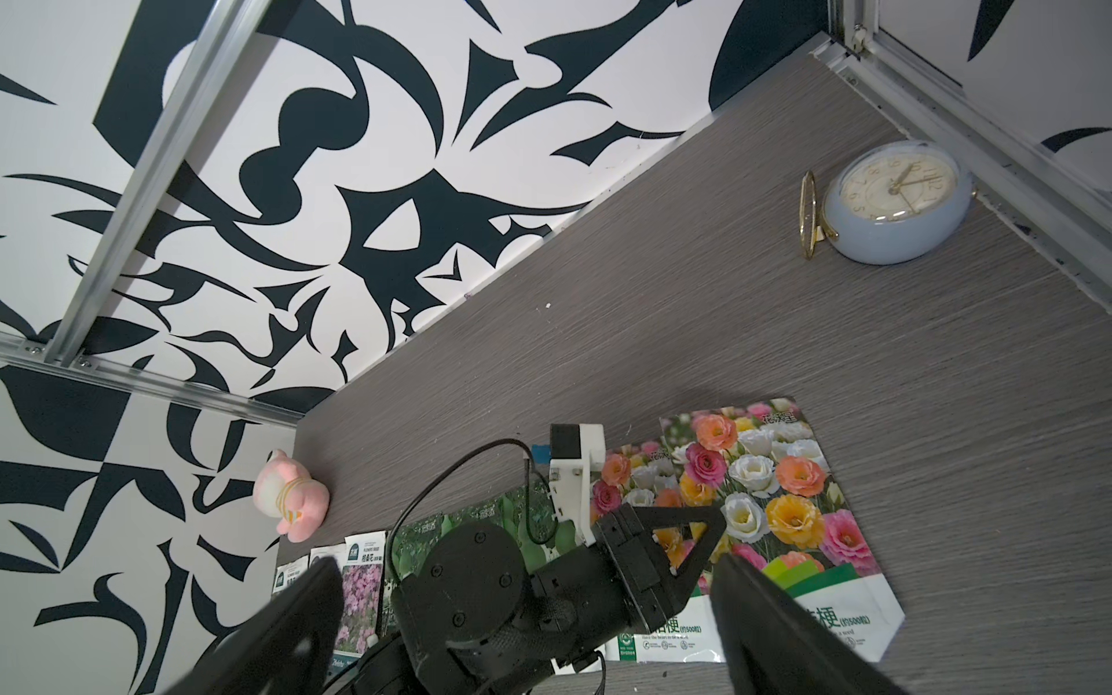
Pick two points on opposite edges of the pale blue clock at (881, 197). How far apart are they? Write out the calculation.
Actual span ~ 8.9 cm
Edge pixels: (867, 152), (903, 261)
Span in pixels = sqrt((903 - 867)**2 + (261 - 152)**2) = 115 px
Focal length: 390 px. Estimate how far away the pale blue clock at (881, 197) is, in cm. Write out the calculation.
Distance = focal length * actual span / span in pixels = 390 * 8.9 / 115 = 30.2 cm
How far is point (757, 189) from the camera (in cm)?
42.9
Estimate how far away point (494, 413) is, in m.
0.562
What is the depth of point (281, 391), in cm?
87.9
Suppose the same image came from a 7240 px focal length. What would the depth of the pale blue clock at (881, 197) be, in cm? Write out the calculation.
Distance = focal length * actual span / span in pixels = 7240 * 8.9 / 115 = 560.3 cm
